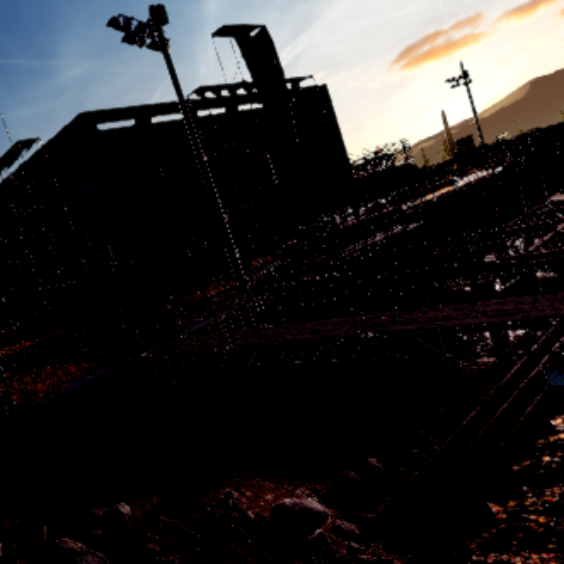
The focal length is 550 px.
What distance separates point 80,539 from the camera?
475 inches

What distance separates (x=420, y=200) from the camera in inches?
1924

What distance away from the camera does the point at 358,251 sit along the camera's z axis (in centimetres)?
2525

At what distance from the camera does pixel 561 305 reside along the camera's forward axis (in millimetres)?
9110

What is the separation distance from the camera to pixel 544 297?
32.2 feet

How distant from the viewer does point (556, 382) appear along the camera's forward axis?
3.14 m

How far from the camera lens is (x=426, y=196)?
1988 inches
